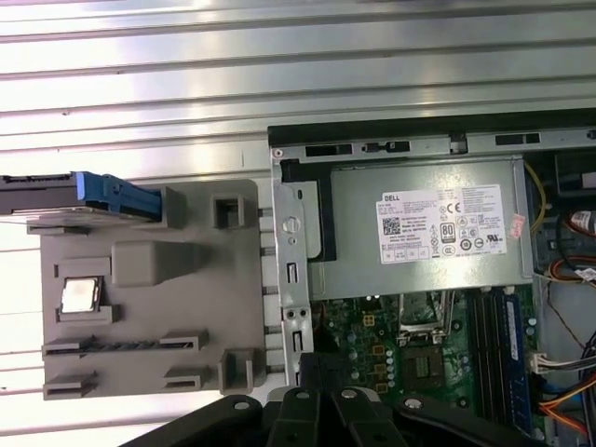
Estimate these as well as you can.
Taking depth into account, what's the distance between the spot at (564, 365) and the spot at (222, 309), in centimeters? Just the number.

31.6

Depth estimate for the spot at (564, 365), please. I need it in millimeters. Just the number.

322

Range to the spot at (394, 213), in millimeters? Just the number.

221

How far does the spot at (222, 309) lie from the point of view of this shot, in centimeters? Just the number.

36.6

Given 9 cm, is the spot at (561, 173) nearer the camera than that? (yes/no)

no

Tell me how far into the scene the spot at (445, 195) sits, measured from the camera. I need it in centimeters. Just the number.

22.2

